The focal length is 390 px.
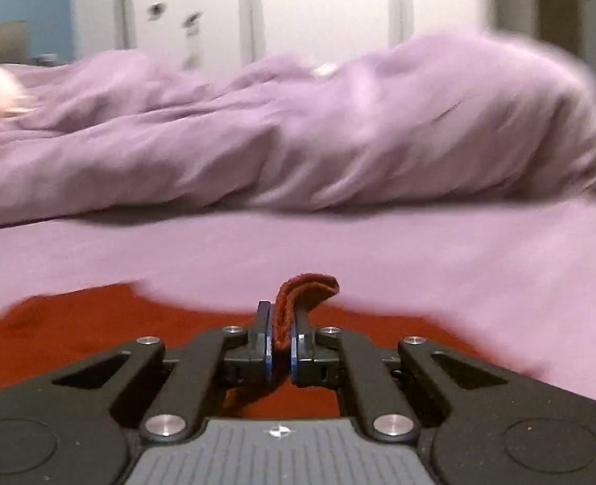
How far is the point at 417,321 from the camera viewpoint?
0.285 metres

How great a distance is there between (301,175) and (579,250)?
14.33 inches

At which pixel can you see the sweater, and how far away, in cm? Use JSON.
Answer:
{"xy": [69, 331], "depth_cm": 30.0}

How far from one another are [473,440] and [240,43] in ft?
7.048

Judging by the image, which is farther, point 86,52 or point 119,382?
point 86,52

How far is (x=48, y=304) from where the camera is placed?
329 millimetres

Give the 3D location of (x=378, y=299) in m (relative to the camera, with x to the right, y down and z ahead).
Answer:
(0.072, 0.051, 0.341)

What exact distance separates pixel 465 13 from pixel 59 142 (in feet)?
6.318

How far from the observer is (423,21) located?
166.2 centimetres

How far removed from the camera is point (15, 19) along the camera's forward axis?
1428 mm

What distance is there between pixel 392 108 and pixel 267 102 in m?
0.204

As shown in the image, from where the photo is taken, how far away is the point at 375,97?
1.741ft

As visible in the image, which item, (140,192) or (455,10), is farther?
(455,10)

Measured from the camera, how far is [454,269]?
1.217 ft

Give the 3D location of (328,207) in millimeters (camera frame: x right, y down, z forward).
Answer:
(41, -47, 523)

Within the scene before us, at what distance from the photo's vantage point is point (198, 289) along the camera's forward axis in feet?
1.217

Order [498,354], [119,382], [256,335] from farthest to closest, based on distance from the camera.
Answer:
1. [498,354]
2. [256,335]
3. [119,382]

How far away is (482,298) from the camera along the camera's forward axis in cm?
32.5
